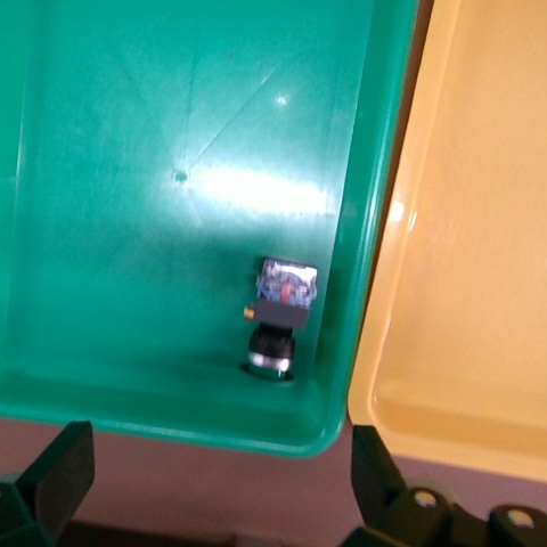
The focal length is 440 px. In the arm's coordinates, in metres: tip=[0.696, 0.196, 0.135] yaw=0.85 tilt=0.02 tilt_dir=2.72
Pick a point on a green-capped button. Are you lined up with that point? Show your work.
Green-capped button: pixel (278, 310)
Spot straight below the gripper: (239, 345)
Gap right in the picture ≈ 0.025 m
Gap up in the picture ≈ 0.029 m
Picture right, in the arm's axes = (cos(yaw), sin(yaw)) = (cos(0.85), sin(0.85)) = (0.660, 0.751)
Picture up, in the arm's axes = (-sin(yaw), cos(yaw)) = (-0.751, 0.660)
Move = gap right * picture right + gap up * picture up = 0.025 * (0.660, 0.751) + 0.029 * (-0.751, 0.660) = (-0.005, 0.038) m
Target = tip + move = (0.696, 0.196) + (-0.005, 0.038) = (0.691, 0.234) m
Length of the move = sqrt((-0.005)^2 + 0.038^2) = 0.038 m
Lined up (within 0.02 m)? 0.038 >= 0.02, so no
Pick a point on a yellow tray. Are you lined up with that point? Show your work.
Yellow tray: pixel (504, 229)
Spot straight below the gripper: (239, 345)
Gap right in the picture ≈ 0.175 m
Gap up in the picture ≈ 0.077 m
Picture right, in the arm's axes = (cos(yaw), sin(yaw)) = (cos(0.85), sin(0.85)) = (0.660, 0.751)
Picture up, in the arm's axes = (-sin(yaw), cos(yaw)) = (-0.751, 0.660)
Move = gap right * picture right + gap up * picture up = 0.175 * (0.660, 0.751) + 0.077 * (-0.751, 0.660) = (0.058, 0.182) m
Target = tip + move = (0.696, 0.196) + (0.058, 0.182) = (0.754, 0.378) m
Length of the move = sqrt(0.058^2 + 0.182^2) = 0.191 m
Lined up (within 0.02 m)? 0.191 >= 0.02, so no
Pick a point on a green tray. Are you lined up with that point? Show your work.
Green tray: pixel (117, 229)
Spot straight below the gripper: (239, 345)
Gap right in the picture ≈ -0.079 m
Gap up in the picture ≈ 0.079 m
Picture right, in the arm's axes = (cos(yaw), sin(yaw)) = (cos(0.85), sin(0.85)) = (0.660, 0.751)
Picture up, in the arm's axes = (-sin(yaw), cos(yaw)) = (-0.751, 0.660)
Move = gap right * picture right + gap up * picture up = -0.079 * (0.660, 0.751) + 0.079 * (-0.751, 0.660) = (-0.111, -0.007) m
Target = tip + move = (0.696, 0.196) + (-0.111, -0.007) = (0.585, 0.189) m
Length of the move = sqrt((-0.111)^2 + (-0.007)^2) = 0.111 m
Lined up (within 0.02 m)? 0.111 >= 0.02, so no
